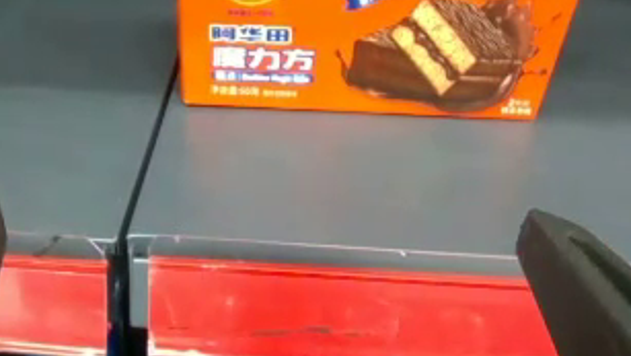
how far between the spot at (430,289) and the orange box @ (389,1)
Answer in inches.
4.9 inches

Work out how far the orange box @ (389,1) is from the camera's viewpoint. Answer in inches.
11.8 inches

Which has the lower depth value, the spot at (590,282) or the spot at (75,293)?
the spot at (590,282)

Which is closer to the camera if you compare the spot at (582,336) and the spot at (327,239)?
the spot at (582,336)

